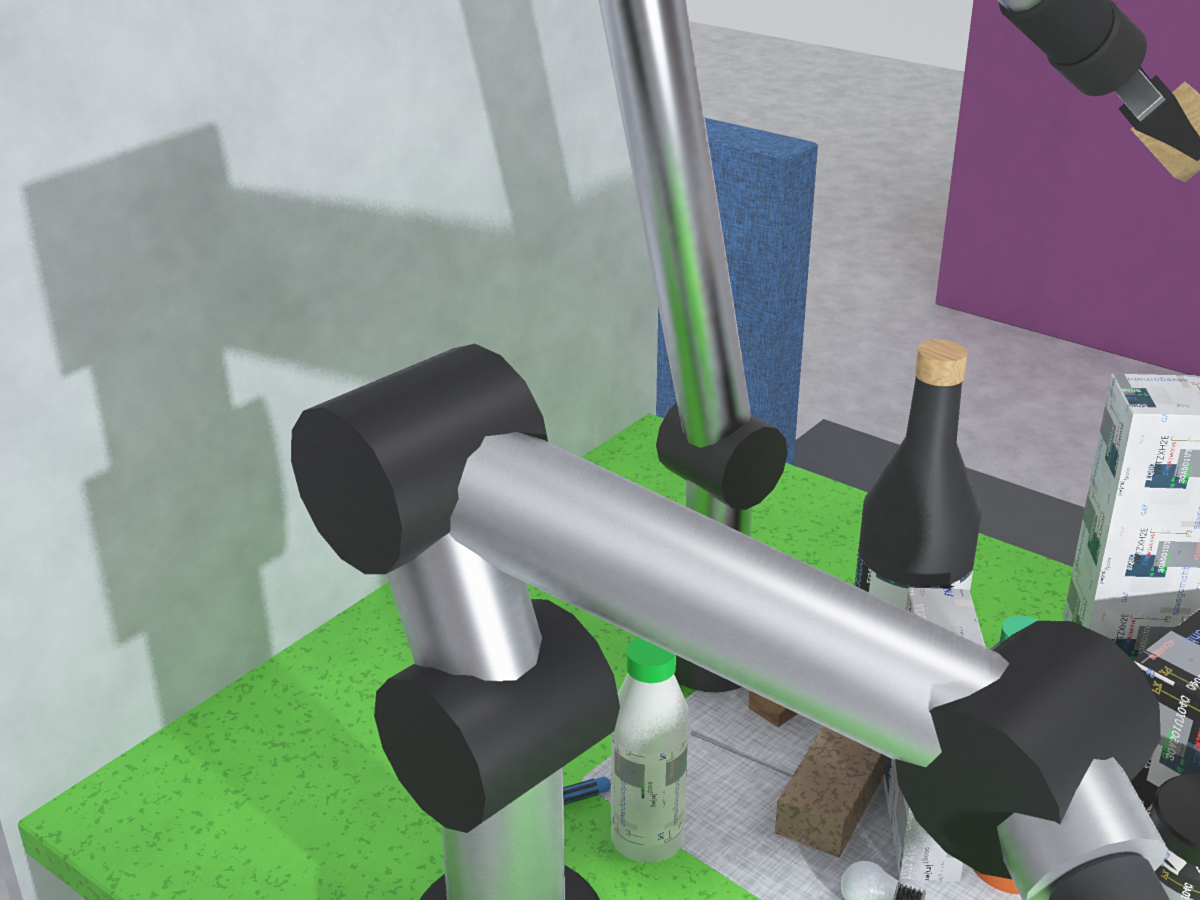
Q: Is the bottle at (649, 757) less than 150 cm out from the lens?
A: yes
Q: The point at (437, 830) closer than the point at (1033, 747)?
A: no
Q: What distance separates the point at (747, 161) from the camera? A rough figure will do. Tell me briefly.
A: Close to 203 cm.
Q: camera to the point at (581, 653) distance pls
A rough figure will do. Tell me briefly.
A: The camera is 75 cm from the point at (581, 653).
